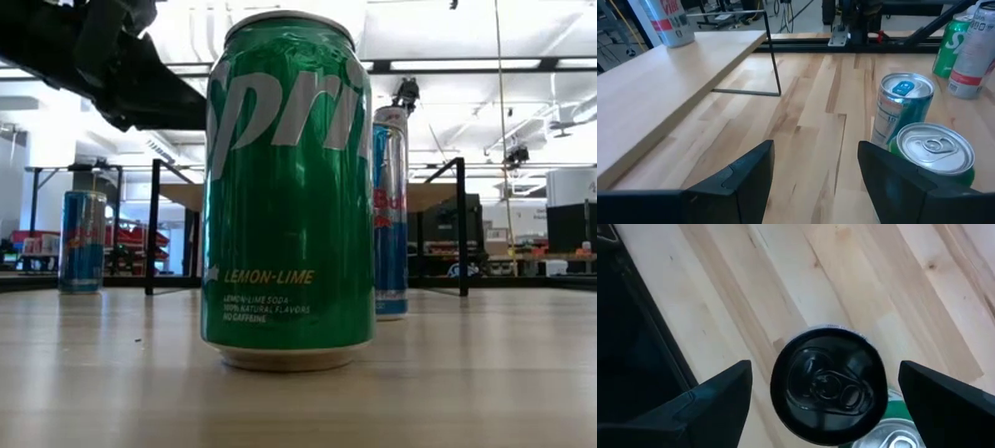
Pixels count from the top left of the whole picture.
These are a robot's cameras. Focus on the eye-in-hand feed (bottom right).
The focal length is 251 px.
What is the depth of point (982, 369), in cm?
26.0
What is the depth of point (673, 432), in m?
0.05
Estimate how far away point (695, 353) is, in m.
0.29
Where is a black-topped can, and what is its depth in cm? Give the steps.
Location: (829, 385)
Opposite edges: (829, 328), (829, 445)
Span in pixels = 445 - 328 = 117 px
True span ≈ 5.7 cm
Depth = focal length × true span / span in pixels = 251 × 5.7 / 117 = 12.2 cm
